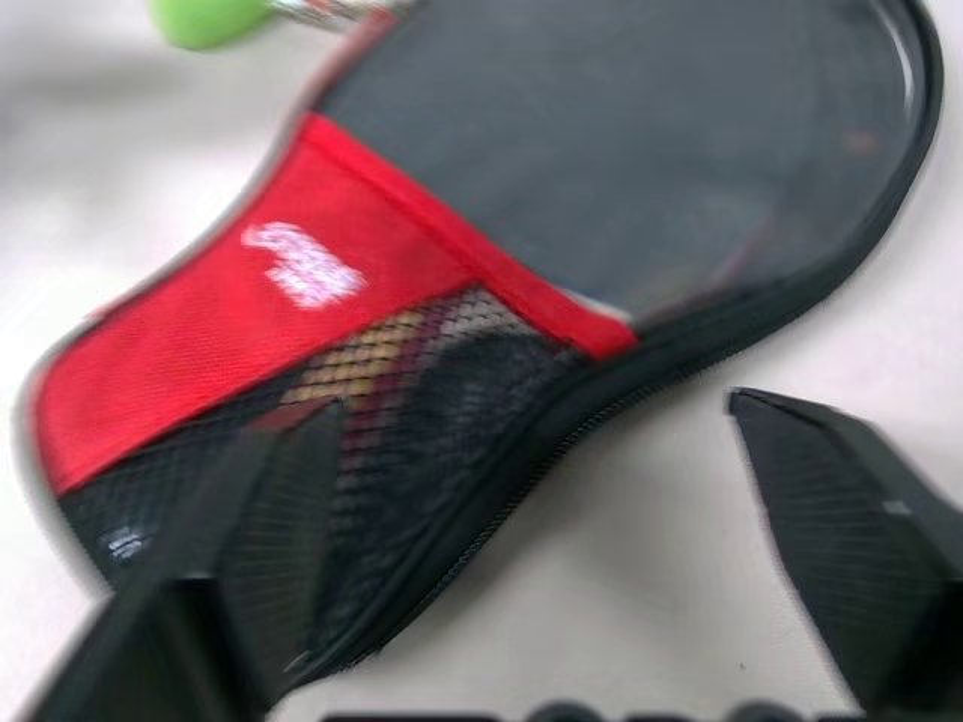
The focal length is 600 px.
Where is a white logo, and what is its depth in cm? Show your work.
Position in the image: (309, 271)
Endpoints: (282, 289), (317, 242)
Apparent size = √((317 - 282)² + (289 - 242)²) = 59 px
Real size ≈ 1.7 cm
Depth = focal length · real size / apparent size = 600 · 1.7 / 59 = 17.3 cm
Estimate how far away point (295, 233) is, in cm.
16.6
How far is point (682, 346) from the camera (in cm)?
14.6
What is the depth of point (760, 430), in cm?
9.6
